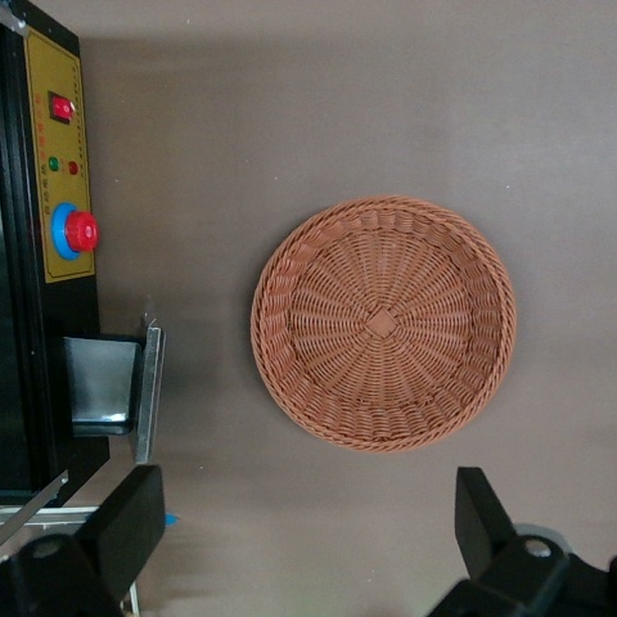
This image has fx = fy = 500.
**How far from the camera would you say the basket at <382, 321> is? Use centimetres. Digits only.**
59.2

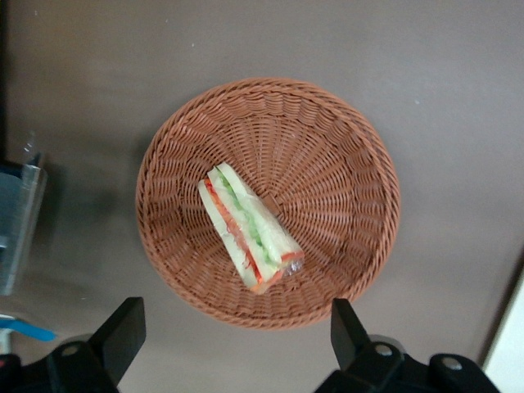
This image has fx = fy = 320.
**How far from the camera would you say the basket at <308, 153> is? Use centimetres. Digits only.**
37.2

